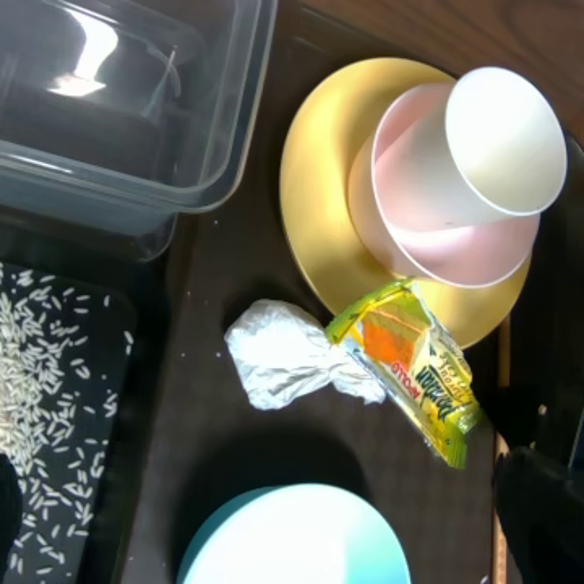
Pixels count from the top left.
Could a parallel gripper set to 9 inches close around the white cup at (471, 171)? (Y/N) Y
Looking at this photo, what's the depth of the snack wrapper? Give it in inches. ~10.9 inches
